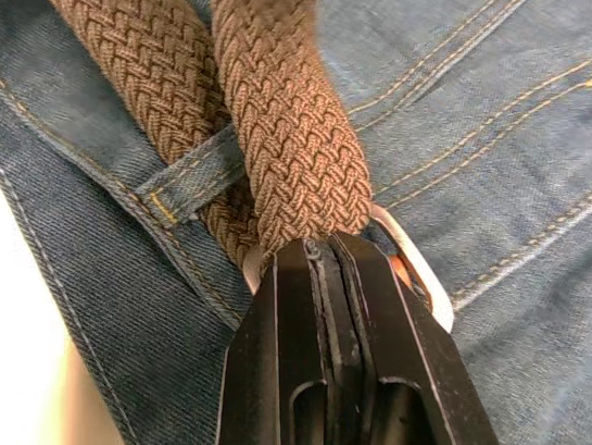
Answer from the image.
Operator: Let me know the depth of the silver buckle at pixel (419, 277). Reply in plain English.
Robot: Around 4.3 in.
Operator: Does the surface at (492, 90) lie farther from the camera than the surface at (344, 187)?
Robot: Yes
Operator: Looking at this photo, would you say the surface at (446, 73) is nearer to the camera than the surface at (495, 320)?
Robot: No
Operator: Is it the surface at (180, 198) or the surface at (404, 299) that's farther from the camera? Reply in plain English.
Robot: The surface at (180, 198) is the farther one.
Operator: How far is the surface at (479, 268) from me, looking through this camera? Reply in plain English.
Robot: It's about 4.8 in away.
